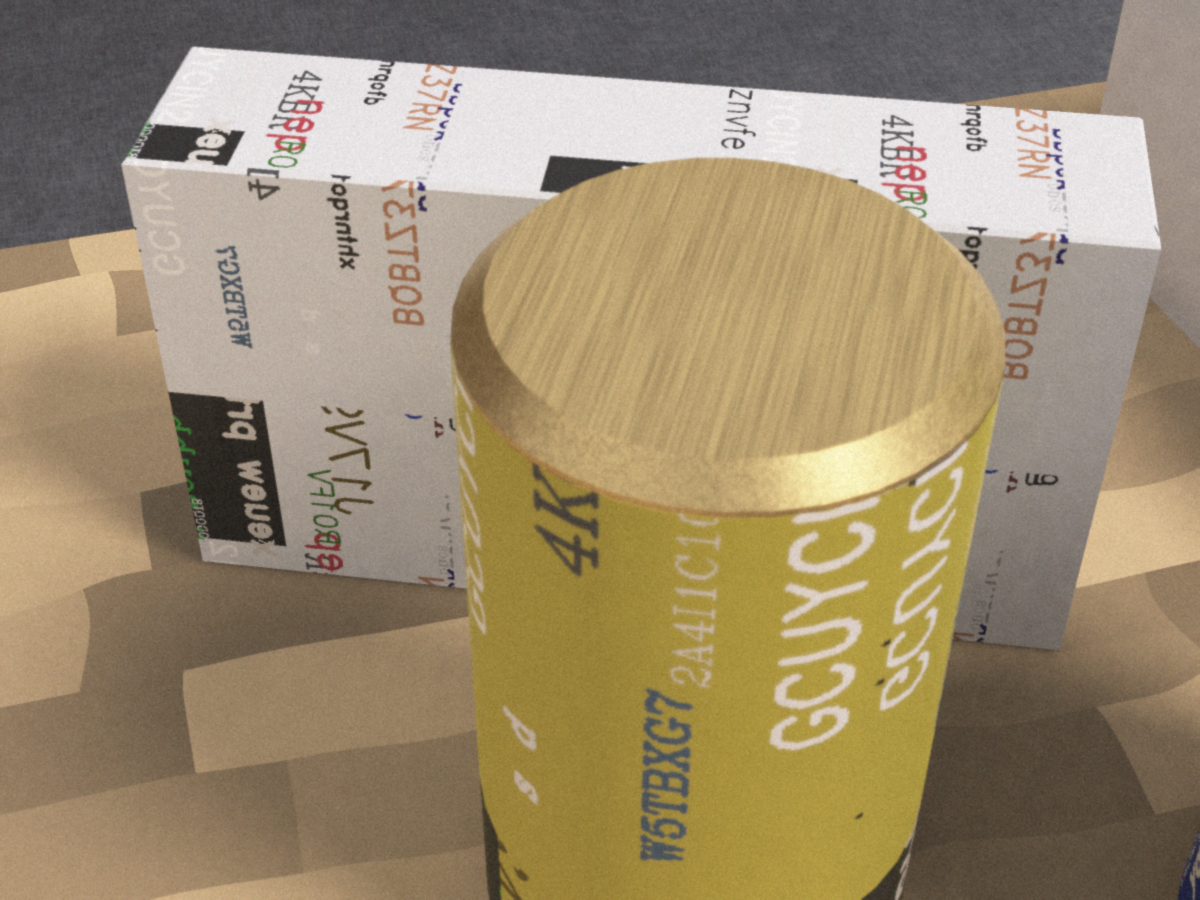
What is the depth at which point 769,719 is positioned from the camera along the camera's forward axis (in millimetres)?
219

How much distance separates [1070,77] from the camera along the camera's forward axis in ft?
6.512

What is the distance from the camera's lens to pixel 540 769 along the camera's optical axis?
9.44 inches

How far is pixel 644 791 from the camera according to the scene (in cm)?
23.0

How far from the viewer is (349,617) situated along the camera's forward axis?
34.4cm

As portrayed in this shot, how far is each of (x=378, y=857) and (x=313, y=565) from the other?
6.7cm

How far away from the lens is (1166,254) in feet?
1.333

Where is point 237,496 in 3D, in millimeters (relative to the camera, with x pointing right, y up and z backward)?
(-67, -9, -340)

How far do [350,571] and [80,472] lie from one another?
6.5 centimetres

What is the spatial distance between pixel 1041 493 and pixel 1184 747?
0.053 m

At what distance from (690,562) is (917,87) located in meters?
1.843

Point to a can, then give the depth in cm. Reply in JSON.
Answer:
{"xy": [715, 529], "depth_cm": 19.7}

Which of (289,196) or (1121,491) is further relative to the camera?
(1121,491)

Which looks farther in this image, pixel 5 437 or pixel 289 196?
pixel 5 437

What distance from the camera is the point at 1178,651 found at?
13.30 inches

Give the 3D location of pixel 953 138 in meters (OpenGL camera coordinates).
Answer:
(0.057, 0.050, -0.297)

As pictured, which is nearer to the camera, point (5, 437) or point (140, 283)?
point (5, 437)

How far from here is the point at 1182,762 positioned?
1.047 ft
